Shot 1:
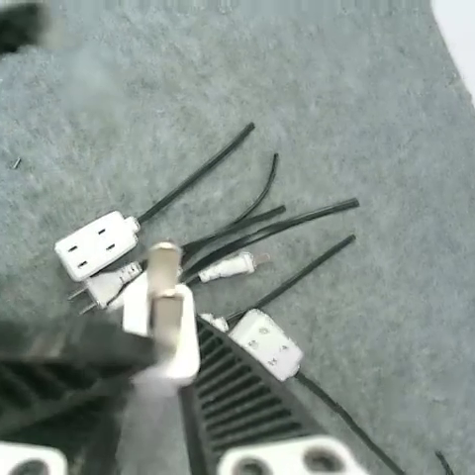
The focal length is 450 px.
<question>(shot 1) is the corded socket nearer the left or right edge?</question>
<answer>left</answer>
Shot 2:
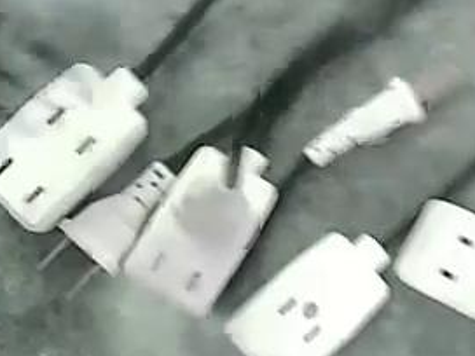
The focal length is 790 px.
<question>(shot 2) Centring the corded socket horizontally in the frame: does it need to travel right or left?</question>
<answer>left</answer>
